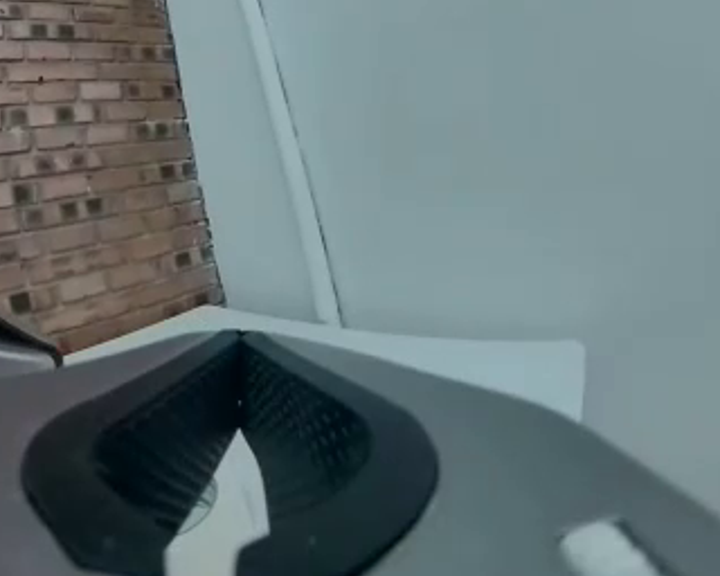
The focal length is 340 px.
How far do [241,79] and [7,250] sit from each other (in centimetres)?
64.7

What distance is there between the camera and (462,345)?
0.511 m

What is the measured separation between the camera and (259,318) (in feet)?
2.450

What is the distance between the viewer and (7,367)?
0.135 meters

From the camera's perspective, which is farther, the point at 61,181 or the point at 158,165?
the point at 158,165

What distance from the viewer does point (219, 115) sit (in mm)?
671

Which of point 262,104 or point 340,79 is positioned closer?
point 340,79

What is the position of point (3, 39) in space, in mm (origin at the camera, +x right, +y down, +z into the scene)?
(-785, -508, 337)

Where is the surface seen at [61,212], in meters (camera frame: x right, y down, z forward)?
(-0.646, -0.122, 0.551)

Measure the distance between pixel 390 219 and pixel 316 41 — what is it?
323mm

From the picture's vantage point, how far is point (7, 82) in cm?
38.0

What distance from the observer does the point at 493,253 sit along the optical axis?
0.467 meters

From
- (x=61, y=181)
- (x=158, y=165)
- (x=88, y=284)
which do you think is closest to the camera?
(x=61, y=181)

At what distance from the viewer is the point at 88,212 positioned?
0.602 meters

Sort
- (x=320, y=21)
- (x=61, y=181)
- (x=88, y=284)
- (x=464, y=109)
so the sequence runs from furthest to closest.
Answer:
(x=88, y=284) > (x=61, y=181) > (x=320, y=21) > (x=464, y=109)

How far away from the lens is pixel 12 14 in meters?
0.330

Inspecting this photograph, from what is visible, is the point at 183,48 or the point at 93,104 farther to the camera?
the point at 183,48

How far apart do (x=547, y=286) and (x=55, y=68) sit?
3.443 ft

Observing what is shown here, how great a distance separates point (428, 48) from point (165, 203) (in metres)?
0.712

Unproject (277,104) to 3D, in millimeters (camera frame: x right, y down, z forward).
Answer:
(-136, -327, 540)

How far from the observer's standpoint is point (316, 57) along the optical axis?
0.480 metres

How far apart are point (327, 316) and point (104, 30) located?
909 millimetres

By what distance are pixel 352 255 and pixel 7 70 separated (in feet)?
2.852
